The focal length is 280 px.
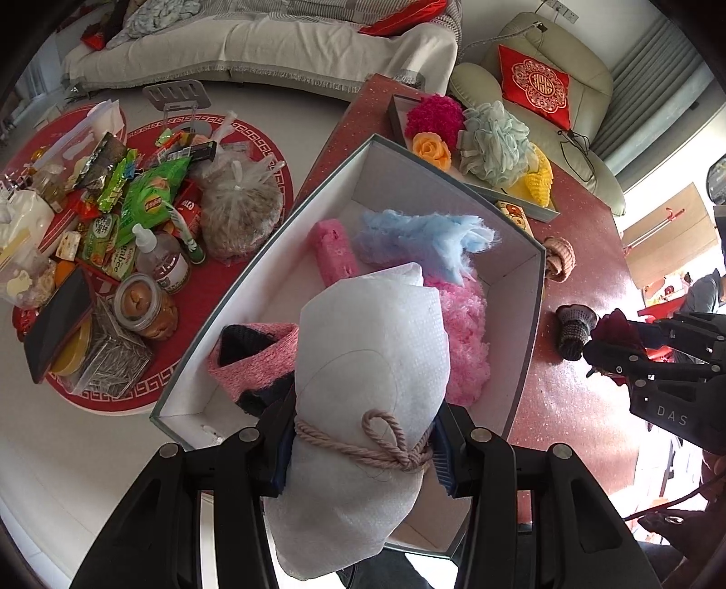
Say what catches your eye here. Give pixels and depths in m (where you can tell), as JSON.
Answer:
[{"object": "white box", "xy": [522, 290], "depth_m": 0.249}, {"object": "pink cord", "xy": [354, 452]}, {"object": "round table", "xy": [181, 317], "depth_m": 0.399}]

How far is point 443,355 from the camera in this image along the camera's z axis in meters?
0.088

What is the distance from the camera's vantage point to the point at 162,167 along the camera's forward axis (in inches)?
14.20

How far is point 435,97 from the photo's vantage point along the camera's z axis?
0.343 m

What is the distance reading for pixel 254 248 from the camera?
44.0cm

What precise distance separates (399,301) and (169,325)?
427mm

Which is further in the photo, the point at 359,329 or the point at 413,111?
the point at 413,111

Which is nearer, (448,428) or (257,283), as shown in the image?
(448,428)

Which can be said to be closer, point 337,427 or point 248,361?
point 337,427

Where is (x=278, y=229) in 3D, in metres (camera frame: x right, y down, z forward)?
(-0.055, -0.051, 0.167)

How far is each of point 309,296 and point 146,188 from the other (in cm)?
36.3

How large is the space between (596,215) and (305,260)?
2.430 ft

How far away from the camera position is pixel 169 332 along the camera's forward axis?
37.1 centimetres

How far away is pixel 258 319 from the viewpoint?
23.9 centimetres

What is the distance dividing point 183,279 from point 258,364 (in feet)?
1.189

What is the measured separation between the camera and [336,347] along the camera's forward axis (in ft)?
0.269

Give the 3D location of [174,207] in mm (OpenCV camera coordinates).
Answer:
(-350, -188, 401)

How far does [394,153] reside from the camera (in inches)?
9.27
